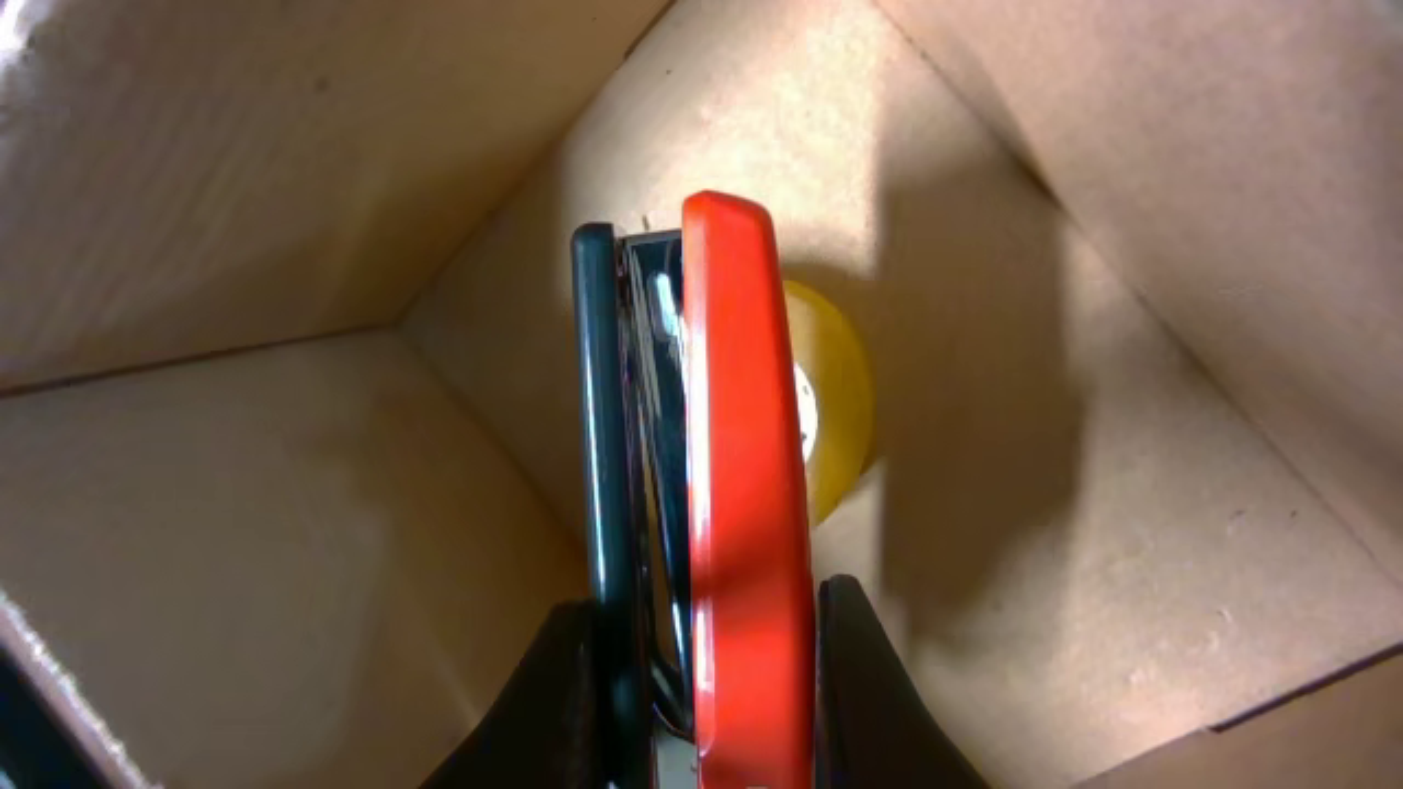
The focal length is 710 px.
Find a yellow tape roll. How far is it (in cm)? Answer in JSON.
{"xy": [840, 406], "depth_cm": 13.8}
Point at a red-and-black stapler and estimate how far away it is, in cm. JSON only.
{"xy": [724, 439], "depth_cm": 6.9}
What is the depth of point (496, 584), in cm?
15.4
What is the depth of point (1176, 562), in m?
0.14
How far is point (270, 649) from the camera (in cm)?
11.1
